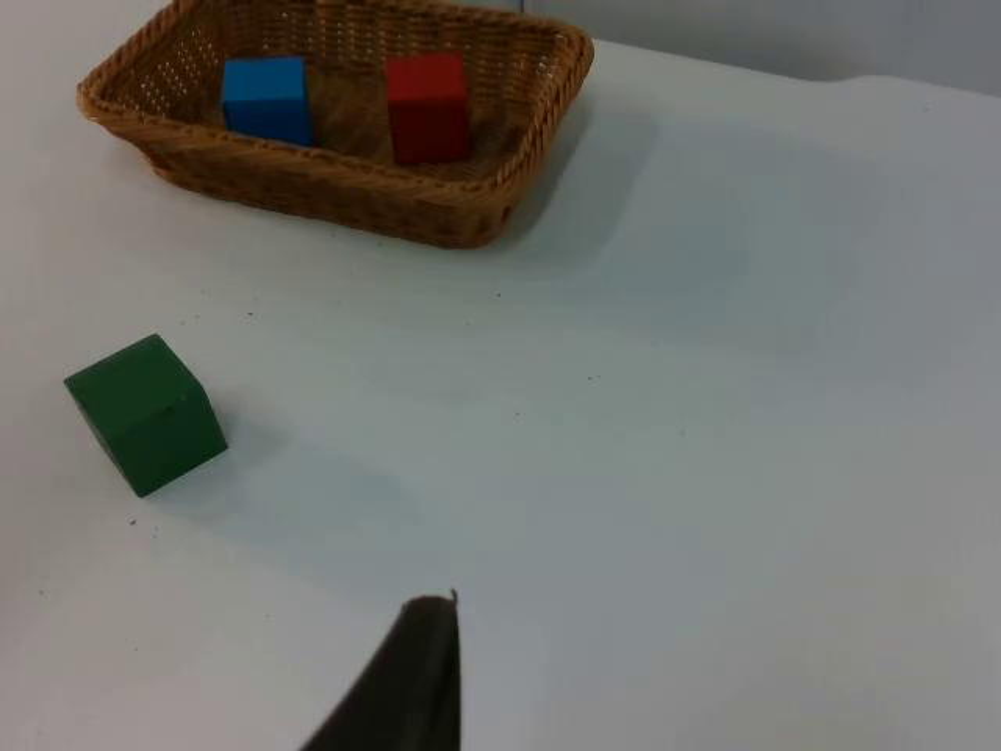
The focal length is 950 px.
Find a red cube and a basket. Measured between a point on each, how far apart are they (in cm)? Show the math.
Red cube: pixel (426, 85), depth ≈ 59.6 cm
Basket: pixel (154, 93), depth ≈ 63.5 cm
Gap in the image plane ≈ 18.2 cm
Depth gap = 63.5 - 59.6 = 3.9 cm
Straight-line distance = √(gap in the image plane² + depth gap²) = √(18.2² + 3.9²) = 18.6 cm
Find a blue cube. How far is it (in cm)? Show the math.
Pixel: (266, 105)
Edge pixels: (222, 100), (307, 100)
Size in pixels = 307 - 222 = 85 px
Real size ≈ 5.1 cm
Depth = focal length · real size / size in pixels = 950 · 5.1 / 85 = 57.0 cm
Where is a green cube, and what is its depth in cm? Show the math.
Pixel: (144, 406)
Edge pixels: (115, 353), (183, 471)
Size in pixels = √((183 - 115)² + (471 - 353)²) = 136 px
Real size ≈ 6.6 cm
Depth = focal length · real size / size in pixels = 950 · 6.6 / 136 = 46.1 cm
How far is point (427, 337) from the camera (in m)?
0.541
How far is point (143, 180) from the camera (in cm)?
64.1
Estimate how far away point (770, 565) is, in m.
0.438
